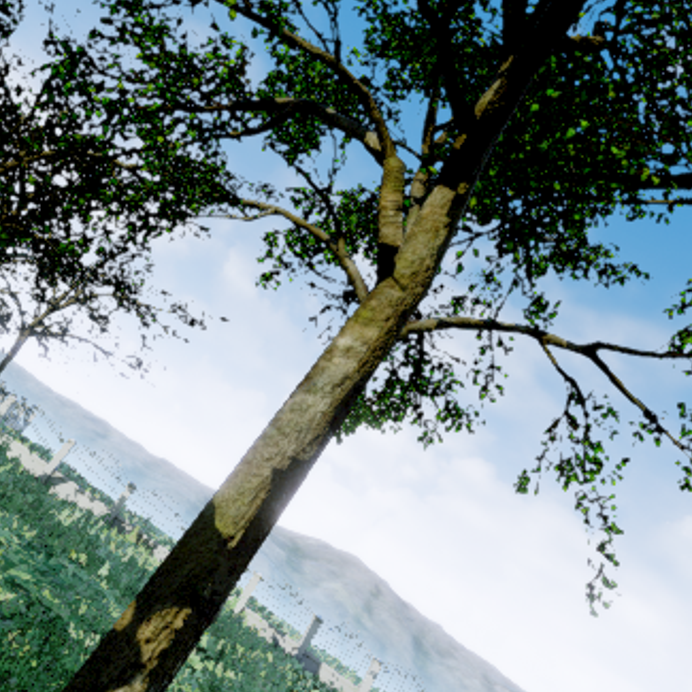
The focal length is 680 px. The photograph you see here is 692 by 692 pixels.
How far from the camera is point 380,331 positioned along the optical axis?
8111 millimetres

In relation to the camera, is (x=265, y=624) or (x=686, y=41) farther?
(x=265, y=624)

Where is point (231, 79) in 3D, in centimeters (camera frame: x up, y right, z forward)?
(660, -285, 1610)

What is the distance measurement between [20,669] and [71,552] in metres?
10.8

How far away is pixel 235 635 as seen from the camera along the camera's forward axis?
75.4 feet

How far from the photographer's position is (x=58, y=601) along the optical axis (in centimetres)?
1144

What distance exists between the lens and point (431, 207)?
9030 mm

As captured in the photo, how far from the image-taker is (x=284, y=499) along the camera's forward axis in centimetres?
726

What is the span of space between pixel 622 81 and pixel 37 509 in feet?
57.3

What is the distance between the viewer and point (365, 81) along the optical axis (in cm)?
3322

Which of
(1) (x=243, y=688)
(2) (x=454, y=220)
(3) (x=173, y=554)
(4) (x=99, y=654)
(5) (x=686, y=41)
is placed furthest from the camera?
(5) (x=686, y=41)

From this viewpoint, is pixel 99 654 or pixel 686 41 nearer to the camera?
pixel 99 654

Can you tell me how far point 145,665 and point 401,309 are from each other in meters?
4.60

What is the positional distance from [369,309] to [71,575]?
10.5 meters

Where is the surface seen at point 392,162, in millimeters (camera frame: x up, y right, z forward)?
(2737, 667, 9870)

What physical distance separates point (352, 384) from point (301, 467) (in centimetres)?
112

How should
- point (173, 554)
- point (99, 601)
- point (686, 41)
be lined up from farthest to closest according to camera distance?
point (686, 41)
point (99, 601)
point (173, 554)

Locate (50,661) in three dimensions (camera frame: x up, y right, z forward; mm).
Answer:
(-3698, -3546, 8282)

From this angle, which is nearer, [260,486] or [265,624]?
[260,486]

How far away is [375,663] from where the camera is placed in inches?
1179

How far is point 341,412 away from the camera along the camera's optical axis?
778 centimetres

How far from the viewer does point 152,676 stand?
20.7ft

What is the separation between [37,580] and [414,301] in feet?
28.5
